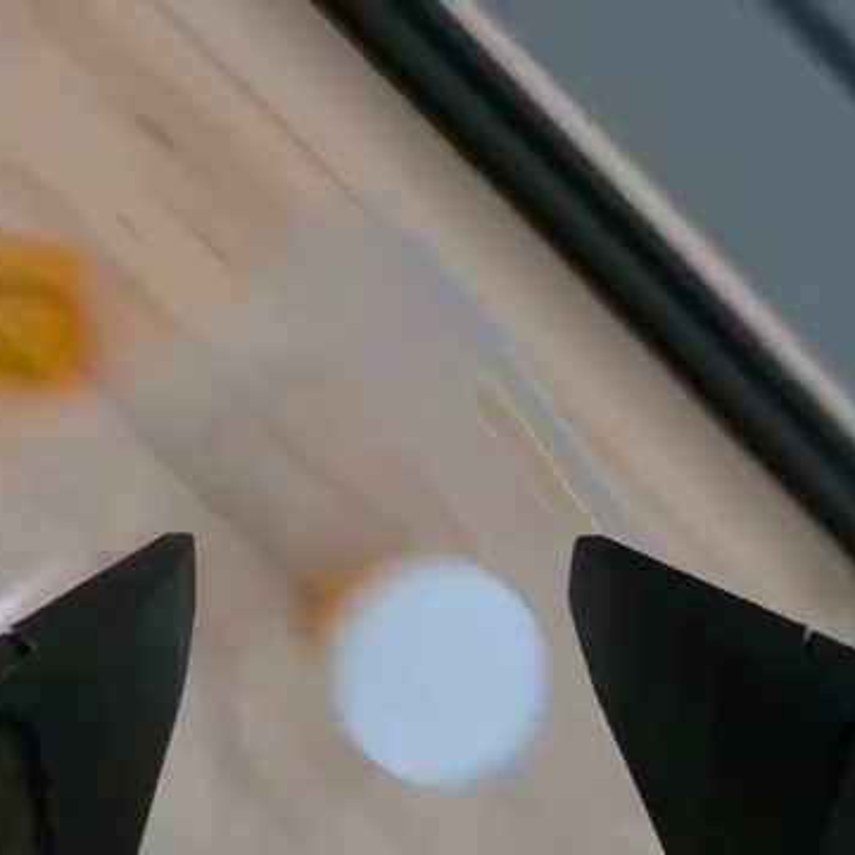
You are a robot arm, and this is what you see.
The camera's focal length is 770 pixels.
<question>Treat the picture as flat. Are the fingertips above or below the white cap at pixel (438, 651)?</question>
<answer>The fingertips appear above the white cap at pixel (438, 651) in the picture.</answer>
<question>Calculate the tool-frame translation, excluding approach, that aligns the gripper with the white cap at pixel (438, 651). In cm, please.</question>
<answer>Move the gripper 1.3 cm to the right and 4.1 cm down.</answer>
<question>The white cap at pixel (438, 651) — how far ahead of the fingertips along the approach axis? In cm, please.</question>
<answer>3.5 cm ahead.</answer>
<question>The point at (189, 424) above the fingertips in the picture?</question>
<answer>Yes.</answer>
